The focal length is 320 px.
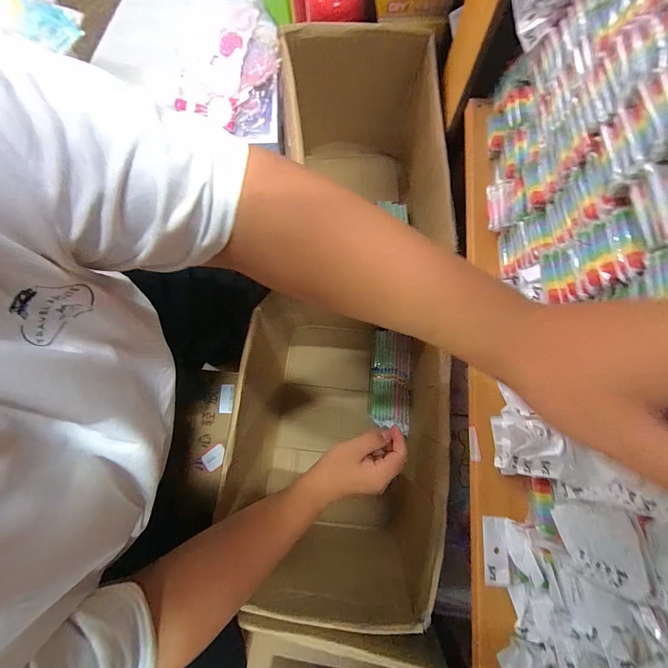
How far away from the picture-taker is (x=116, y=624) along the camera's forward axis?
0.259 metres

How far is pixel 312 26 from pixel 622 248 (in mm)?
759

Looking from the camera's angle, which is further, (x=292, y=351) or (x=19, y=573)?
(x=292, y=351)

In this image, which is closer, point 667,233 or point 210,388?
point 667,233

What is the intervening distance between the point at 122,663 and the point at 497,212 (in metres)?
0.617

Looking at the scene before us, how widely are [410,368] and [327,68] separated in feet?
2.377

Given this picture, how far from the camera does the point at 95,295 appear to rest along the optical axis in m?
0.223

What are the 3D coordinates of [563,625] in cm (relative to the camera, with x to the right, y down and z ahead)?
(22.0, 28.0, 30.3)

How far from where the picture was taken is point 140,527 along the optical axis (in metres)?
0.332

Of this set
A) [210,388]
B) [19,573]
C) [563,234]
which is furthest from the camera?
[210,388]

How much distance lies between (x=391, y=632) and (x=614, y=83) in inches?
25.98

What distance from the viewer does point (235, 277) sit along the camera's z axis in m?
0.500

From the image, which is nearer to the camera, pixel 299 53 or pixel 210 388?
pixel 210 388

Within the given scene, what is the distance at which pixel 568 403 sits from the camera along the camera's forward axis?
156 millimetres

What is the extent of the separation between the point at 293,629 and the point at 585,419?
0.498m

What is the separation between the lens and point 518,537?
14.76 inches

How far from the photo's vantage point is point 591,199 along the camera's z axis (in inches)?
11.86

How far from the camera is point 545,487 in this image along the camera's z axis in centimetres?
35.8

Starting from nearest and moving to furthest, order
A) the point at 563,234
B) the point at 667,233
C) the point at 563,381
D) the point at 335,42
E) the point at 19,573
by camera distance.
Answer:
1. the point at 563,381
2. the point at 19,573
3. the point at 667,233
4. the point at 563,234
5. the point at 335,42

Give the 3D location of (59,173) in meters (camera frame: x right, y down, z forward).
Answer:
(-0.139, -0.081, 0.160)

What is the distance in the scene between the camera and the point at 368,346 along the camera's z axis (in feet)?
2.840

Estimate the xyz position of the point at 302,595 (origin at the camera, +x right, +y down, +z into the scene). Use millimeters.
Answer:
(-50, 407, 493)

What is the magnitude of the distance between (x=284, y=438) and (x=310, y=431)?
0.072m
